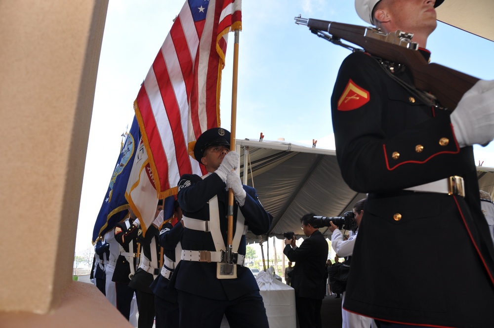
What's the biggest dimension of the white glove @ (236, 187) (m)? 0.20 m.
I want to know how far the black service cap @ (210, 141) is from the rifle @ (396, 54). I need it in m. 1.73 m.
